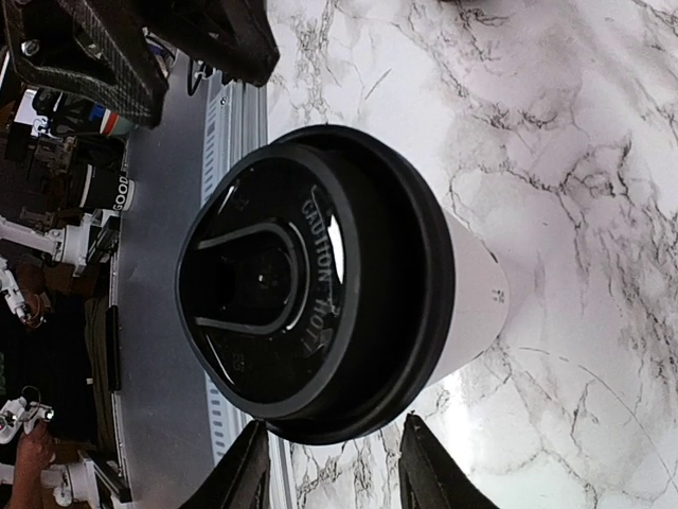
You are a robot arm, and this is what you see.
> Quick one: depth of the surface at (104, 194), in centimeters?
57.9 centimetres.
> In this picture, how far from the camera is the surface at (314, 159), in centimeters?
8.0 centimetres.
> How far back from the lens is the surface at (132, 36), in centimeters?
6.5 centimetres.
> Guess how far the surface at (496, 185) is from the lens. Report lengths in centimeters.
17.1 centimetres.
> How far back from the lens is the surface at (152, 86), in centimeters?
7.0 centimetres.
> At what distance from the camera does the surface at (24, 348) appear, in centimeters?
67.8 centimetres.
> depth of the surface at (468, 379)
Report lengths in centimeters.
16.6 centimetres.
